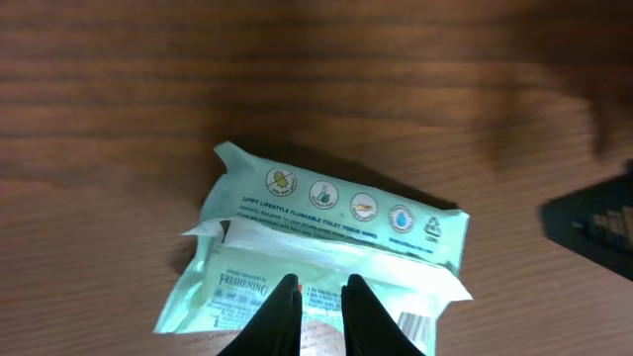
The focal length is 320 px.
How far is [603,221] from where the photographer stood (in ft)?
0.354

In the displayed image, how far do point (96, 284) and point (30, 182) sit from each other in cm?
5.4

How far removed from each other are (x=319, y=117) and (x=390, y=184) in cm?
4.9

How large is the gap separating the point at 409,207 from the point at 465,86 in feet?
0.242

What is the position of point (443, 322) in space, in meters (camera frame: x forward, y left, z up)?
(0.172, -0.067, -0.078)

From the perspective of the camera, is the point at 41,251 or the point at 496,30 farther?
the point at 496,30

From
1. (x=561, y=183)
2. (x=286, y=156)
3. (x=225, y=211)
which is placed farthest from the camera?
(x=561, y=183)

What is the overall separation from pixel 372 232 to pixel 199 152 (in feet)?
0.287

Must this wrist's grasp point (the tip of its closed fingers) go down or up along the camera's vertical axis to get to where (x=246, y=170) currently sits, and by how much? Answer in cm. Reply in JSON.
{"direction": "up", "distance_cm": 3.7}

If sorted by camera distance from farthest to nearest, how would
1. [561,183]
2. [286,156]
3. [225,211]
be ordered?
1. [561,183]
2. [286,156]
3. [225,211]

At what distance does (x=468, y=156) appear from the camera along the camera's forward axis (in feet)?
0.561

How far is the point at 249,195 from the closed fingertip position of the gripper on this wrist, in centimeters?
5.1

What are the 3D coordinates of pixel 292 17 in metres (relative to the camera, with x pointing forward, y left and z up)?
(0.155, 0.013, 0.078)

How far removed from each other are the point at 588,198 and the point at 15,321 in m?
0.238

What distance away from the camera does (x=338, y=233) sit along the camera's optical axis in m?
0.134

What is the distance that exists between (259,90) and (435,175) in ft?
0.326

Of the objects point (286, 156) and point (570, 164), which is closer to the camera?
point (286, 156)

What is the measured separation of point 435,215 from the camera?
0.155m

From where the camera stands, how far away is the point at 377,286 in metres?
0.149

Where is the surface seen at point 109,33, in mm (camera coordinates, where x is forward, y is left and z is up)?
(143, 94, 66)

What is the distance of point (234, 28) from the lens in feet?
0.495

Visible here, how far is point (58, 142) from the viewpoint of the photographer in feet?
0.464

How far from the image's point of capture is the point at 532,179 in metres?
0.177

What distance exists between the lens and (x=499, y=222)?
0.574 ft

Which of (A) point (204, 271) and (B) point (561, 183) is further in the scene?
(B) point (561, 183)

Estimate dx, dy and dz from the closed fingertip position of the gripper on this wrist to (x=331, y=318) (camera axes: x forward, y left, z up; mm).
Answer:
(52, -7, -31)

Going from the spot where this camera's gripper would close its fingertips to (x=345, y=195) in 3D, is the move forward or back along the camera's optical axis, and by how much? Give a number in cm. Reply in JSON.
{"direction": "forward", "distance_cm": 4.3}
